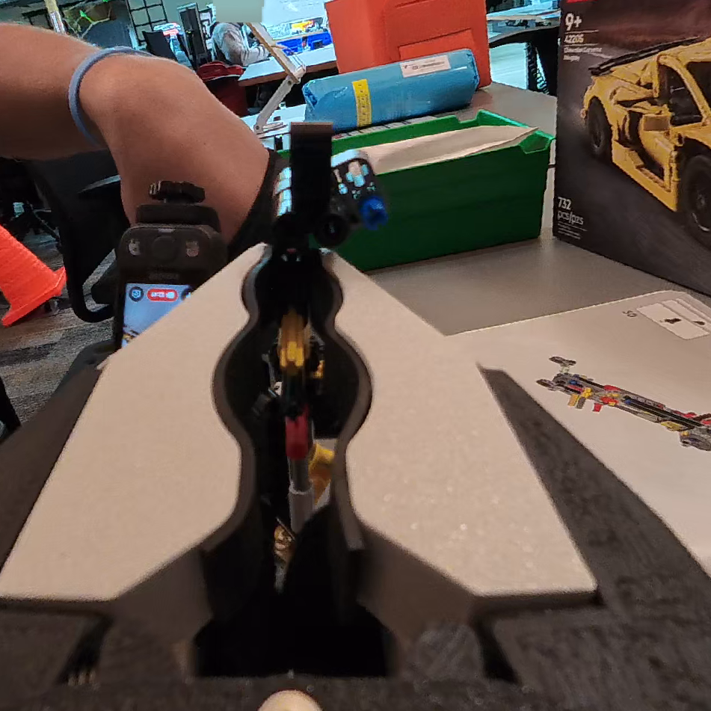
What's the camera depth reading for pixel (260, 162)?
30.7 cm

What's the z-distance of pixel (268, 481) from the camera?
15.0 cm

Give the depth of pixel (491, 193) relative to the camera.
59.4 cm

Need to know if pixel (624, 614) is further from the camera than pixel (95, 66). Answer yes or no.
no

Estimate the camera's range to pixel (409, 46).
137.6 cm

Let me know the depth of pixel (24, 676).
5.6 cm

